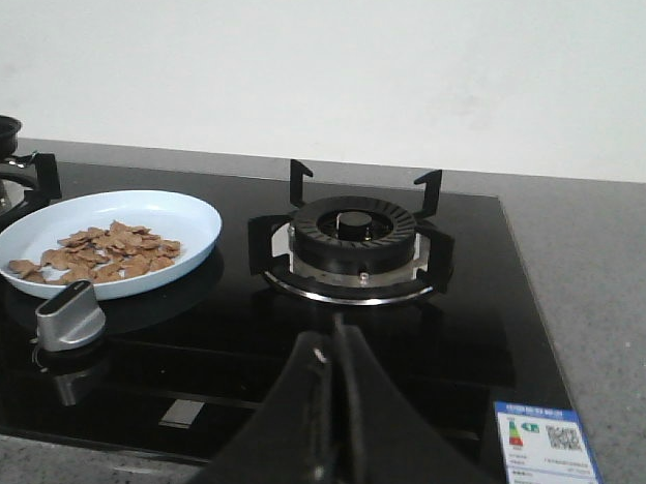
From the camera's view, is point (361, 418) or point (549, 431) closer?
point (361, 418)

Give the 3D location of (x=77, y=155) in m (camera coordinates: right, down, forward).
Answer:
(-0.341, -0.120, 0.708)

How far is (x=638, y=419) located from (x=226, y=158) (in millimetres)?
562

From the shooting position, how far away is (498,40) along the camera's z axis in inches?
24.47

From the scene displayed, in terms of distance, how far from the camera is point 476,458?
26.8cm

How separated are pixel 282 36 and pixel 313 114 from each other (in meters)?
0.107

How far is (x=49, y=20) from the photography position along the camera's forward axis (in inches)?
27.39

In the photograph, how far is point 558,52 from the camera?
0.617m

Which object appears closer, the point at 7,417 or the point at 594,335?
the point at 7,417

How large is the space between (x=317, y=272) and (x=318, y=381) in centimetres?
32.4

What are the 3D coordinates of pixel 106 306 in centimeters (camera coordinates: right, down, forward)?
(-16.0, 4.8, 38.0)

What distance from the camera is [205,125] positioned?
73.3cm

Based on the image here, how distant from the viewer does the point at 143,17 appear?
0.673 m

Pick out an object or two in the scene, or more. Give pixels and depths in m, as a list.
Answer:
- meat [103,253]: 0.438 m
- printed energy label [540,445]: 0.276 m

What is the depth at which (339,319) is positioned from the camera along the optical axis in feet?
1.221

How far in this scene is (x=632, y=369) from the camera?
1.121 feet

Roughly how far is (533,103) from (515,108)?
0.074 feet

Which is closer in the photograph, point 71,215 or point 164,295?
point 164,295
